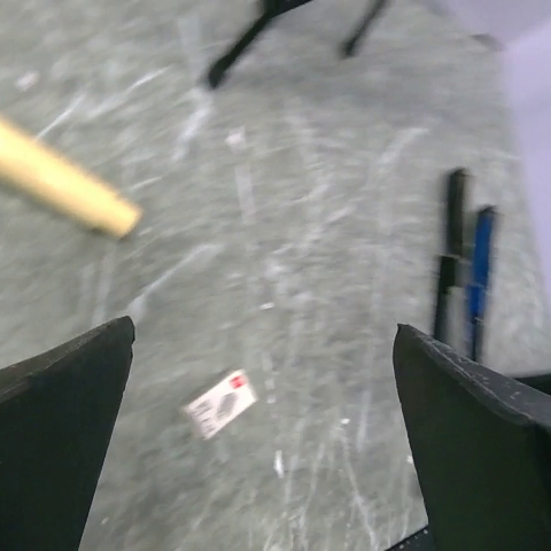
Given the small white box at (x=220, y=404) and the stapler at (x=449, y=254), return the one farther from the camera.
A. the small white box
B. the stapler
B. the stapler
